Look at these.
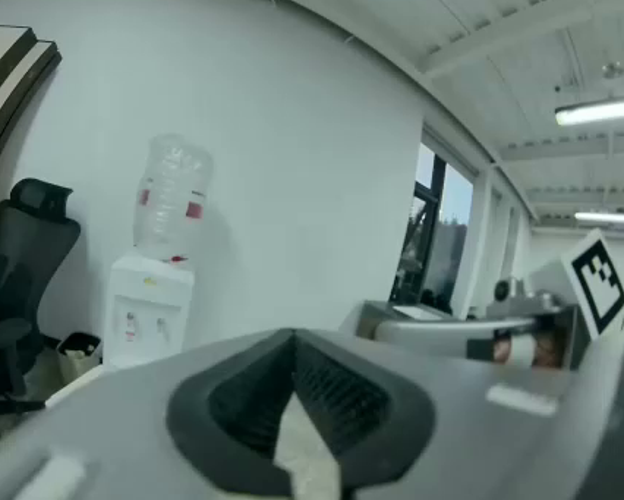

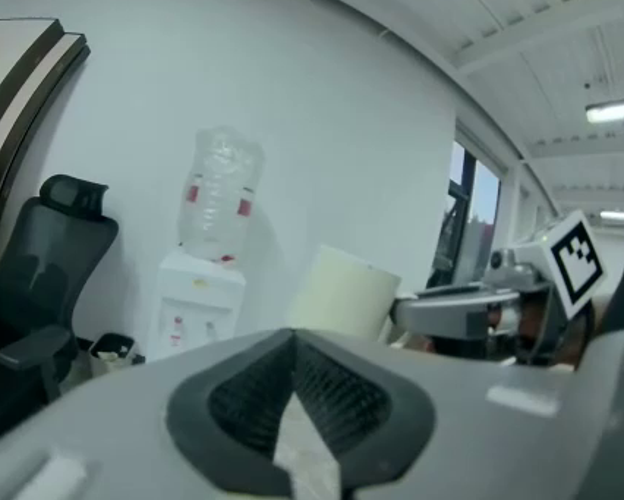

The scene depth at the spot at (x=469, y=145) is 82 inches.
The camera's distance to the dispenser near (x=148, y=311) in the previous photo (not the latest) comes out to 25 inches.
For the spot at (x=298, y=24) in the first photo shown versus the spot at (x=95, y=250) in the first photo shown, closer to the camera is the spot at (x=95, y=250) in the first photo shown.
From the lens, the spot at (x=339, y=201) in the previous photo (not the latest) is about 56 inches away.
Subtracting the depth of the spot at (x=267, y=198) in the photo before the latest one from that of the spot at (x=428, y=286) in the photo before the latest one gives 55 inches.
